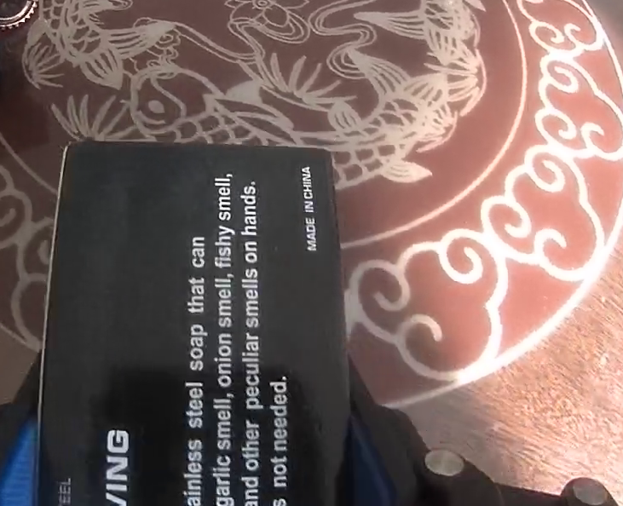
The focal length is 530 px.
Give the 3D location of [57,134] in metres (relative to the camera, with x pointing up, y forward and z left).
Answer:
(0.046, 0.179, 0.095)

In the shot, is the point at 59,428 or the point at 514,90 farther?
the point at 514,90

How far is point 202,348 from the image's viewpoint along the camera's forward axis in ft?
0.31

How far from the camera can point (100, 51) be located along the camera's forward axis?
19.5 cm

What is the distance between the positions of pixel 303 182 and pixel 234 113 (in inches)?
3.43

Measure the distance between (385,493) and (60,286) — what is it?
0.07 meters

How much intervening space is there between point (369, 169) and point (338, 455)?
0.11m

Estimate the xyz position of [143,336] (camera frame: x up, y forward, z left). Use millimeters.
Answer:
(-16, 94, 31)

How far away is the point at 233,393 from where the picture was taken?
0.306 ft

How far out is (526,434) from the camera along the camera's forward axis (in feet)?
0.50

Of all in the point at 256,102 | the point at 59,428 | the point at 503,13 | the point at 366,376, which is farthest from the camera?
the point at 503,13

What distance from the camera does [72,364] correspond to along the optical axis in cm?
9.1

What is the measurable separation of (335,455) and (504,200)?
0.12m

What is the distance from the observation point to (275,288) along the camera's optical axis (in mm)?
102

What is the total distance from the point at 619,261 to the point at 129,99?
198 millimetres

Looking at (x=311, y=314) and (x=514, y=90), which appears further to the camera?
(x=514, y=90)

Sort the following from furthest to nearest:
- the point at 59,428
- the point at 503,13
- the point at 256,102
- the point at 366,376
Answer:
the point at 503,13 > the point at 256,102 > the point at 366,376 > the point at 59,428

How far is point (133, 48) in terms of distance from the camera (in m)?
0.20

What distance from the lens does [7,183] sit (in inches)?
6.73

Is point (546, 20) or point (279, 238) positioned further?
point (546, 20)

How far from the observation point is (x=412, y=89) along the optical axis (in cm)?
19.5

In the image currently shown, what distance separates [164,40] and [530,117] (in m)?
0.15

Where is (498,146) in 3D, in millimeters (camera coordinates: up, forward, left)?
(39, 188, -73)
